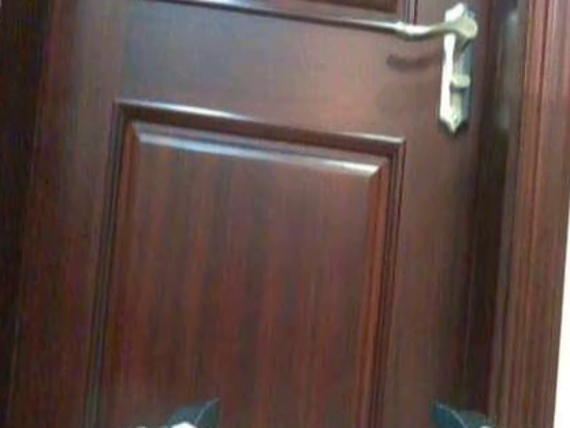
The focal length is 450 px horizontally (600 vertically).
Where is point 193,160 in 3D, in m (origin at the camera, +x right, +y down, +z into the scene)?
(-0.136, -0.059, 0.679)

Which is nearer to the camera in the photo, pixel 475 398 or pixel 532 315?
pixel 532 315

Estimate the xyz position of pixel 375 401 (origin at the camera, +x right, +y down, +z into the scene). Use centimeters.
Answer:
(13.4, 20.7, 63.1)

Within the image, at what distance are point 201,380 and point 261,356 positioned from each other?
9.3 cm

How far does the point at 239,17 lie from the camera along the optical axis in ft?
2.283

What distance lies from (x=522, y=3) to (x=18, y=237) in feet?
2.425

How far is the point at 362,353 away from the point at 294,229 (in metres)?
0.171

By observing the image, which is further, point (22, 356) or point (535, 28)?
point (22, 356)

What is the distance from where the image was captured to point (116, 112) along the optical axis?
2.260 ft

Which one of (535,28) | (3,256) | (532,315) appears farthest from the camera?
(3,256)

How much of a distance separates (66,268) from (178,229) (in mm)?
172

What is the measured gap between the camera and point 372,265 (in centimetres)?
65.0

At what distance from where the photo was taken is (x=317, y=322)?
64.8 centimetres

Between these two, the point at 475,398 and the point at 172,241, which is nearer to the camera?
the point at 475,398

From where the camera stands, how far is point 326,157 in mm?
669

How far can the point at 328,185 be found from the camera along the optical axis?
0.665m

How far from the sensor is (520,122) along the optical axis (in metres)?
0.557

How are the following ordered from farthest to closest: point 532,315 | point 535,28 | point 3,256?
point 3,256
point 535,28
point 532,315

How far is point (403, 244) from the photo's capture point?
64.9cm

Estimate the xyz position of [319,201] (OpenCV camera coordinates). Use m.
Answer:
(0.053, -0.013, 0.664)

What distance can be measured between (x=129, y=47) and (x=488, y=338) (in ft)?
1.983

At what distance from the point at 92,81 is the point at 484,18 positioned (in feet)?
1.949

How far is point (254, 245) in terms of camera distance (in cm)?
66.3
